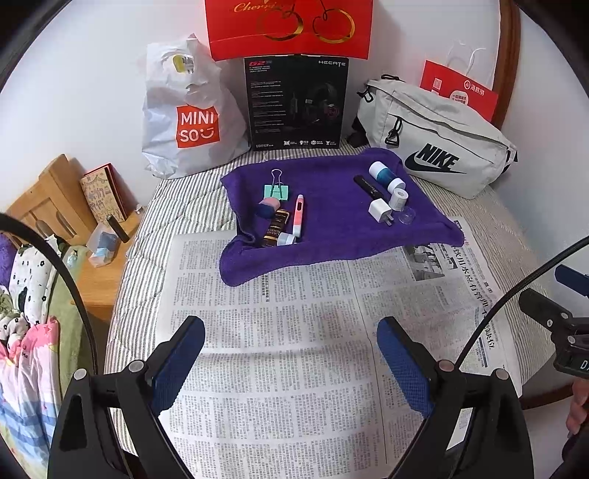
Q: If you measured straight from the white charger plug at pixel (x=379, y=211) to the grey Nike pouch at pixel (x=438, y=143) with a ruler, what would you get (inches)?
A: ~9 in
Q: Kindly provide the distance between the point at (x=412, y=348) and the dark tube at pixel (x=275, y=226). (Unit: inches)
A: ~11 in
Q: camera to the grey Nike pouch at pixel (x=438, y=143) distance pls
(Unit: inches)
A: ~14 in
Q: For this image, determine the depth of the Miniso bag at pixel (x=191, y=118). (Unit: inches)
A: ~13 in
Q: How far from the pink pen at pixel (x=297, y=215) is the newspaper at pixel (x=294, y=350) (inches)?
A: ~8 in
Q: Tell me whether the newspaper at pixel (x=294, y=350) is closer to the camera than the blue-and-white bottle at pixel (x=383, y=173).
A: yep
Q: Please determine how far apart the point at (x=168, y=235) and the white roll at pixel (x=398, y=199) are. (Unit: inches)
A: ~16 in
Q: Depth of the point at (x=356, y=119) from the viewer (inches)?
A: ~20 in
